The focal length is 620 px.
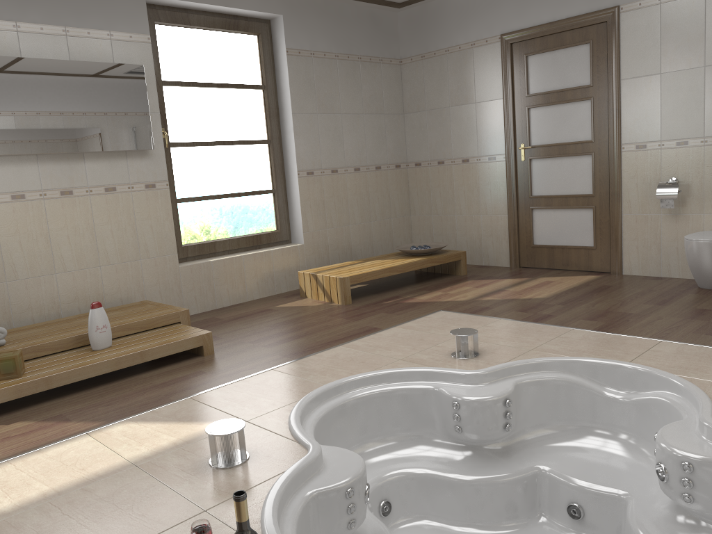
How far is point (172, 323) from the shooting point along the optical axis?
3986 mm

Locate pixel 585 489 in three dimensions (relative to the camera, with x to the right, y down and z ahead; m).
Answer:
(1.00, 0.97, 2.69)

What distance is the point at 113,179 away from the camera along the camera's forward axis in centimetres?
441

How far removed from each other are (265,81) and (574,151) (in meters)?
2.76

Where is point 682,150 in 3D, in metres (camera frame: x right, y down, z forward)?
(2.46, -0.88, 4.65)

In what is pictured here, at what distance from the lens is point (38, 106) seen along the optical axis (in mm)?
3966

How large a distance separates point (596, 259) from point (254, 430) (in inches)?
148

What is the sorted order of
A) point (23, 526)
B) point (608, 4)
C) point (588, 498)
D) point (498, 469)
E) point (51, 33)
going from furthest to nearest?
1. point (608, 4)
2. point (51, 33)
3. point (498, 469)
4. point (588, 498)
5. point (23, 526)

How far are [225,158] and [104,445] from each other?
318 cm

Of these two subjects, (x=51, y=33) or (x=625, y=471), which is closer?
(x=625, y=471)

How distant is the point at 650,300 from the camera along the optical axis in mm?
4196

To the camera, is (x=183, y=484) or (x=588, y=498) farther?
(x=588, y=498)

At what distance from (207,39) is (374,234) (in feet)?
7.95

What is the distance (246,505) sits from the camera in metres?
1.44

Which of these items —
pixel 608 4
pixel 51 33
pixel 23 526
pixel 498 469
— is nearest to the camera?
pixel 23 526

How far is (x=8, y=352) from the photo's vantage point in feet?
10.4

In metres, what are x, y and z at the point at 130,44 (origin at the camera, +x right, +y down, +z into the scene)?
(-1.63, -1.61, 4.44)

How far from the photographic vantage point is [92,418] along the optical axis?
2.85 metres

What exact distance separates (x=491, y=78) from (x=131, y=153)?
327cm

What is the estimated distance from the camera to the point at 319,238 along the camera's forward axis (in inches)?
228

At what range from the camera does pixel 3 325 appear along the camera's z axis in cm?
397

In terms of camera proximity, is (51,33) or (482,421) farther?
(51,33)

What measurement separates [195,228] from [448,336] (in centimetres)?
245
